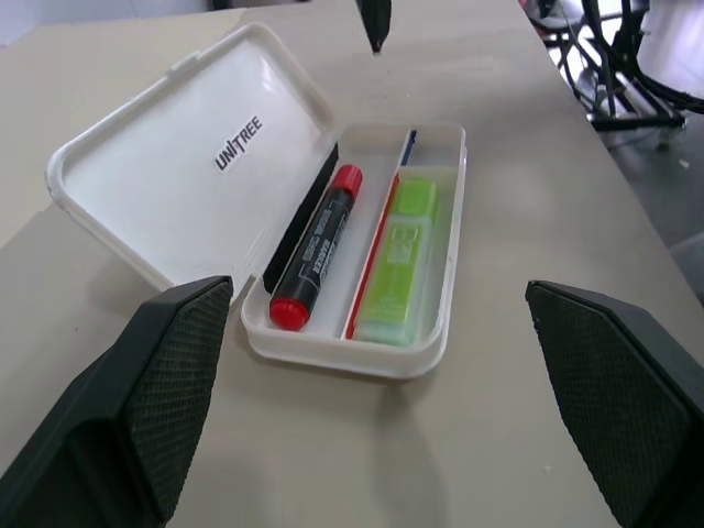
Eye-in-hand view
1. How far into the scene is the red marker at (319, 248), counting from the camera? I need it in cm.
Estimated at 21.5 centimetres.
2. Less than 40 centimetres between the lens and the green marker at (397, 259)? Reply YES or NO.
YES
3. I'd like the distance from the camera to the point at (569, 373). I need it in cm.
8.5 centimetres.
